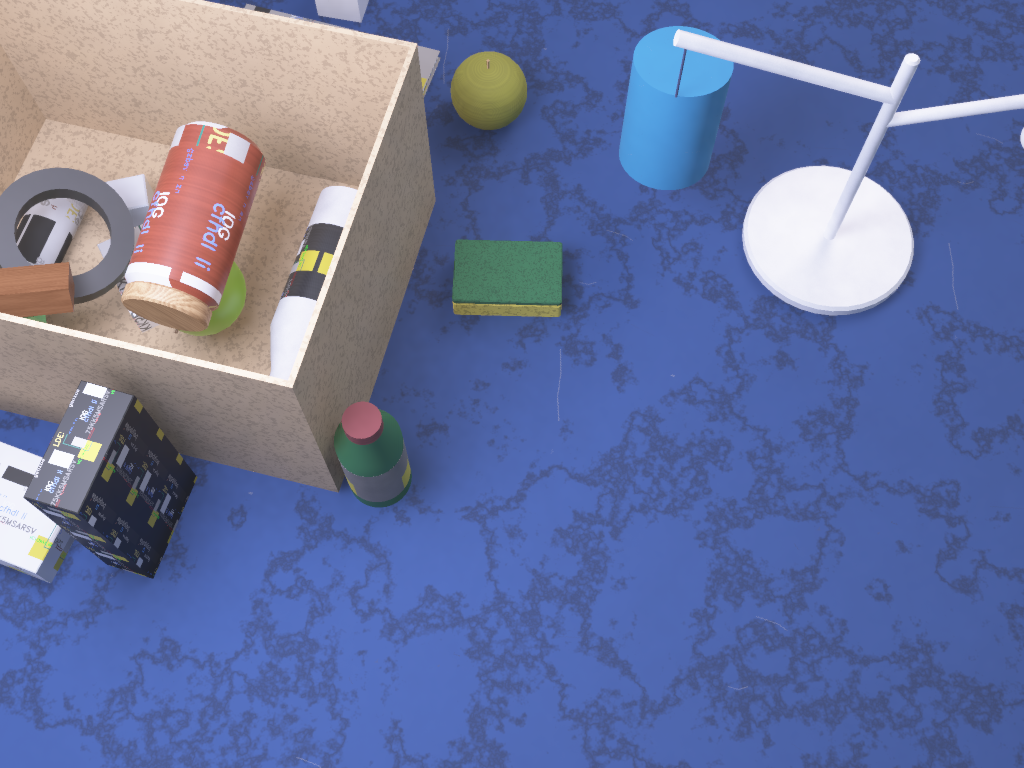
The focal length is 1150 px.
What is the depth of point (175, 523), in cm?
95.4
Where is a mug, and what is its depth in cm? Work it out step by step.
Location: (666, 121)
Edge pixels: (627, 96), (720, 119)
Apparent size = sqrt((720 - 627)**2 + (119 - 96)**2) = 96 px
Real size ~ 7.7 cm
Distance from the camera = focal length * real size / apparent size = 1150 * 7.7 / 96 = 92.2 cm
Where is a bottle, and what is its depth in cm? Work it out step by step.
Location: (373, 455)
Edge pixels: (341, 464), (404, 443)
Apparent size = sqrt((404 - 341)**2 + (464 - 443)**2) = 66 px
Real size ~ 5.1 cm
Distance from the camera = focal length * real size / apparent size = 1150 * 5.1 / 66 = 88.9 cm
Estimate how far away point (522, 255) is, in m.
1.030
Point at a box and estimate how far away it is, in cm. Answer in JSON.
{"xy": [113, 480], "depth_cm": 81.8}
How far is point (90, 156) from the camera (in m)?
1.106
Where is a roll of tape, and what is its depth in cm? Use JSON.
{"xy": [81, 191], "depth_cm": 97.0}
